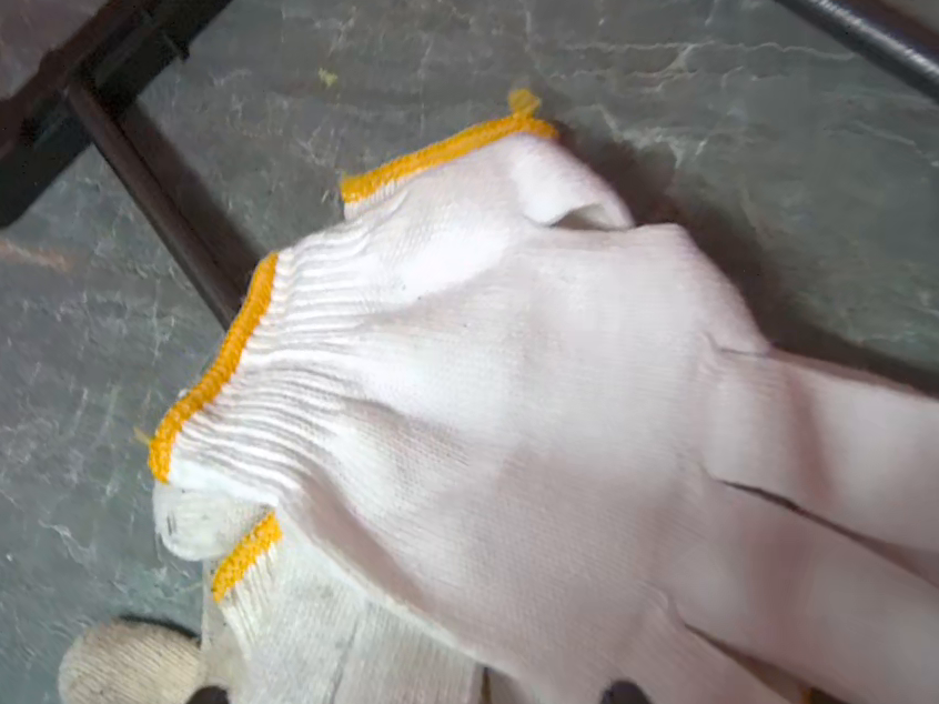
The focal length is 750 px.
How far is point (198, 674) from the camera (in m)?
0.219
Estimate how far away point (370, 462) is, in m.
0.178
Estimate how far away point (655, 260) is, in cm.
17.3
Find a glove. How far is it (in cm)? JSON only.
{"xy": [502, 396], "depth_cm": 17.6}
